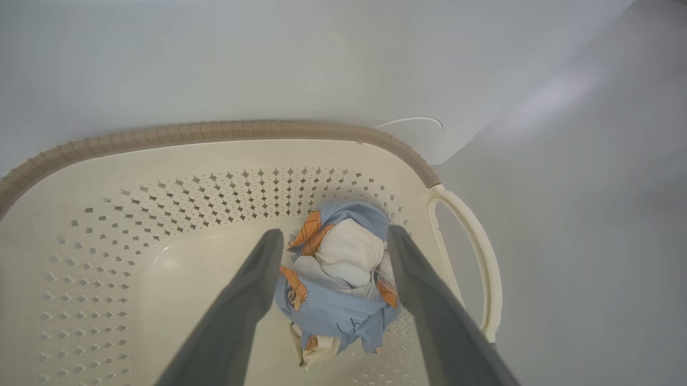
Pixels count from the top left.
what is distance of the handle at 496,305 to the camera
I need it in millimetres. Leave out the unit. 168
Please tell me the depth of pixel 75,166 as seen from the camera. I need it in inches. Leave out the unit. 6.3
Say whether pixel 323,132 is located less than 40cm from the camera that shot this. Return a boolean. True
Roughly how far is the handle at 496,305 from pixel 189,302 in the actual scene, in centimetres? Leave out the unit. 29.0
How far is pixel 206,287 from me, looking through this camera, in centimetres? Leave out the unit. 28.2
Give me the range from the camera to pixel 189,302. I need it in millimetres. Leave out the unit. 276
